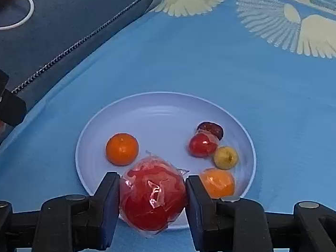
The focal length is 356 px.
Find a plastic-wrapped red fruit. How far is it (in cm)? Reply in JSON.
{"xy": [153, 199], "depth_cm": 12.2}
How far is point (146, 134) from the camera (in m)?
0.425
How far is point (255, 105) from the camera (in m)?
0.477
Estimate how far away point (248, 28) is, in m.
0.636
